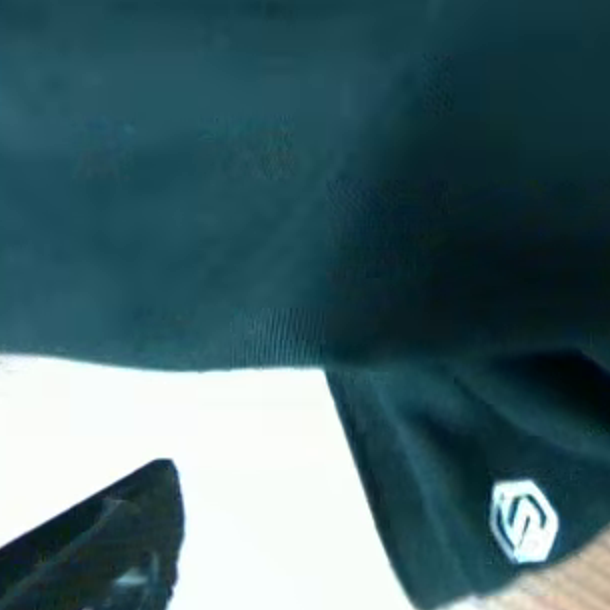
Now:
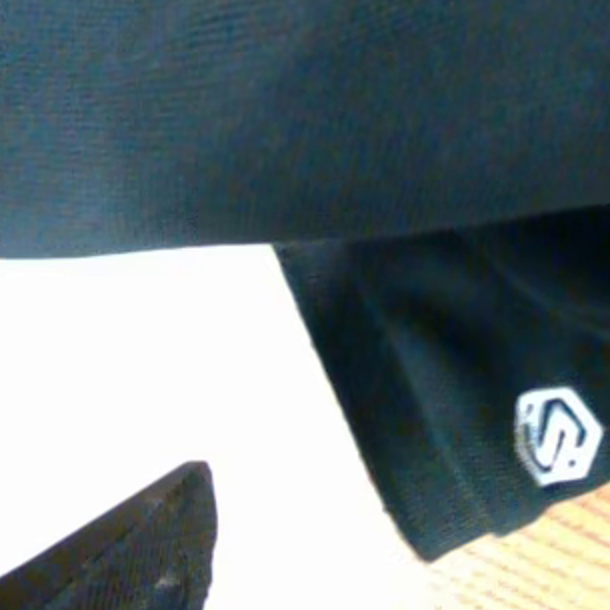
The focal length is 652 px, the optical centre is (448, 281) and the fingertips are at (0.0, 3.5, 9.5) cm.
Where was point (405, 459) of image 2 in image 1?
[406, 527]
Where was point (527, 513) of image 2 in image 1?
[498, 578]
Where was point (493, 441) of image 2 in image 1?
[473, 518]
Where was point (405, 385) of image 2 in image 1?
[405, 467]
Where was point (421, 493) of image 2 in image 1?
[416, 554]
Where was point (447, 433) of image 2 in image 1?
[439, 510]
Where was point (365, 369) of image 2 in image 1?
[383, 461]
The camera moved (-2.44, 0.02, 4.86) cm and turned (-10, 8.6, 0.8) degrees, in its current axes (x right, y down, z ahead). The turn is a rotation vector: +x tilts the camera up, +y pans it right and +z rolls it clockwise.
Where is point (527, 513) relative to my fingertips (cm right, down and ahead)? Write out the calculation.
In image 1: (498, 578)
Lens distortion: small
Without the rotation = (498, 578) rotated by (10, -8.6, -0.8) degrees = (403, 449)
Shift in x = 403 - 527 = -124 px
Pixels from centre = 403 - 448 = -45 px
Depth = (focal length × move right - pixels from centre × move ahead) / shift = (652 × (-2.44) - (-45) × 4.86) / (-124) = (-1590.88 - (-218.7)) / (-124) = -1372.18 / (-124) = 11.1 cm
Right of the camera = (x - centre x) × depth / focal length = (527 - 448) × 11.1 / 652 = 1.3 cm
Down from the camera = (y - centre y) × depth / focal length = (513 - 281) × 11.1 / 652 = 3.9 cm
Offset = (right, down, depth) - fingertips = (1.3, 3.9, 11.1) - (0.0, 3.5, 9.5) = (1.3, 0.4, 1.6) cm
Between the fingers? maybe
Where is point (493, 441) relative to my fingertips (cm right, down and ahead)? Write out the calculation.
In image 1: (473, 518)
Lens distortion: small
Without the rotation = (473, 518) rotated by (10, -8.6, -0.8) degrees = (378, 397)
Shift in x = 378 - 493 = -115 px
Pixels from centre = 378 - 448 = -70 px
Depth = (focal length × move right - pixels from centre × move ahead) / shift = (652 × (-2.44) - (-70) × 4.86) / (-115) = (-1590.88 - (-340.2)) / (-115) = -1250.68 / (-115) = 10.9 cm
Right of the camera = (x - centre x) × depth / focal length = (493 - 448) × 10.9 / 652 = 0.8 cm
Down from the camera = (y - centre y) × depth / focal length = (441 - 281) × 10.9 / 652 = 2.7 cm
Offset = (right, down, depth) - fingertips = (0.8, 2.7, 10.9) - (0.0, 3.5, 9.5) = (0.8, -0.8, 1.4) cm
Between the fingers? no
